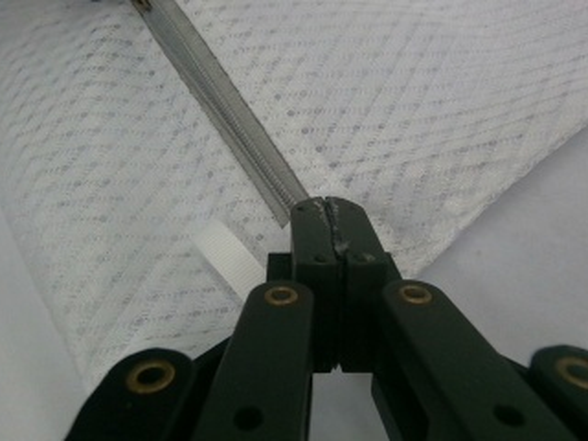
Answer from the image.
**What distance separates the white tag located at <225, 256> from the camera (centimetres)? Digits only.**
9.9

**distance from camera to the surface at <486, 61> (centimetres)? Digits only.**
13.0

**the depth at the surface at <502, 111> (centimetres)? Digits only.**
12.0

